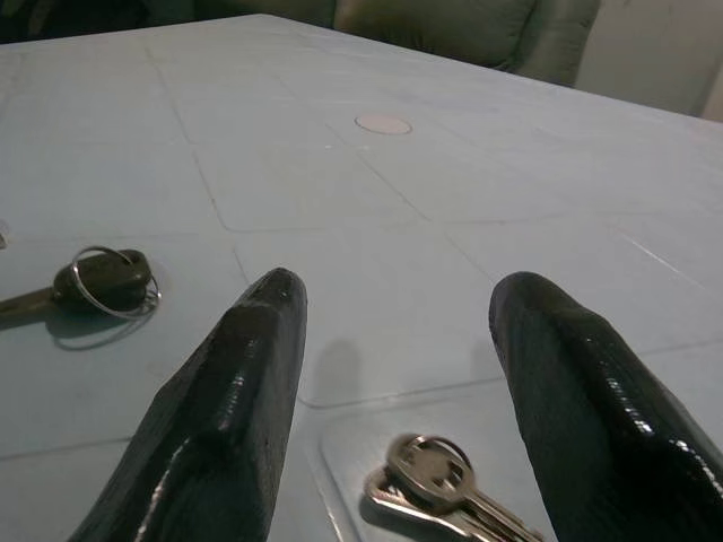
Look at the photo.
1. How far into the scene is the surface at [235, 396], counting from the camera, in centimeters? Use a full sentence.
The distance from the camera to the surface at [235, 396] is 6.0 centimeters.
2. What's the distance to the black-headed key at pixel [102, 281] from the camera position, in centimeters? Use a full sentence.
The range from the camera to the black-headed key at pixel [102, 281] is 15.3 centimeters.
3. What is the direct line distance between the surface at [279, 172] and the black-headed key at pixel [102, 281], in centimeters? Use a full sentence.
The 3D distance between the surface at [279, 172] and the black-headed key at pixel [102, 281] comes to 13.1 centimeters.
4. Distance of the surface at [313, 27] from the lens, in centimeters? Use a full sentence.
The surface at [313, 27] appears at a camera distance of 72.5 centimeters.
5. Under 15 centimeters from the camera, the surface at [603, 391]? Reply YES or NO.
YES
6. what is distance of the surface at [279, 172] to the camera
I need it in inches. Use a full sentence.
The camera is separated from the surface at [279, 172] by 10.3 inches.
